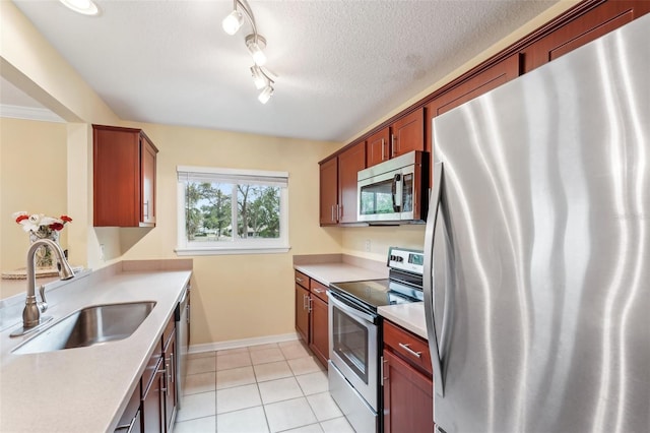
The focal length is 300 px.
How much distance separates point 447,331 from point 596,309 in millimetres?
452

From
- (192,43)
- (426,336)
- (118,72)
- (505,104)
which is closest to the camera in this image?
(505,104)

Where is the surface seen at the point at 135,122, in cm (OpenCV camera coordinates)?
(-191, -95, 301)

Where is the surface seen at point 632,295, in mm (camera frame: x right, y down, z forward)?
(600, 154, 583)

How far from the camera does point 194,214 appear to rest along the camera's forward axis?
325 cm

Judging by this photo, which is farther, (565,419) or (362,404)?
(362,404)

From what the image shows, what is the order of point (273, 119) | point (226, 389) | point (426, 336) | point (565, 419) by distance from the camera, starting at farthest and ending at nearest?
point (273, 119), point (226, 389), point (426, 336), point (565, 419)

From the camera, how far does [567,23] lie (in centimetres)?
112

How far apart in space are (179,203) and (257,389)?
77.3 inches

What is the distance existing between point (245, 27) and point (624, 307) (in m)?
1.84

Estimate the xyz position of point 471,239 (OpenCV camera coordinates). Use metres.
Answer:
(0.45, 0.07, 0.91)

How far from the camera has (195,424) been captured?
206cm

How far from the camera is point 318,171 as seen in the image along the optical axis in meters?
3.68

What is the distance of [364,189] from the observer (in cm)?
245

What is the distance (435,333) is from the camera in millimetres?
1058

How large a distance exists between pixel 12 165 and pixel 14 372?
2412 mm

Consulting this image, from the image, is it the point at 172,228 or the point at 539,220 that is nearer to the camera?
the point at 539,220

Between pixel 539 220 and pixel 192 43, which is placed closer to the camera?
pixel 539 220

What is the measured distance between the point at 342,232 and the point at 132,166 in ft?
7.60

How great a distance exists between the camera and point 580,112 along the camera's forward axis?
2.15ft

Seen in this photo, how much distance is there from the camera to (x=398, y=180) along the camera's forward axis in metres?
1.92

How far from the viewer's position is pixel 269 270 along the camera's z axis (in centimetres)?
345

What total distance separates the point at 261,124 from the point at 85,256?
1.88 m
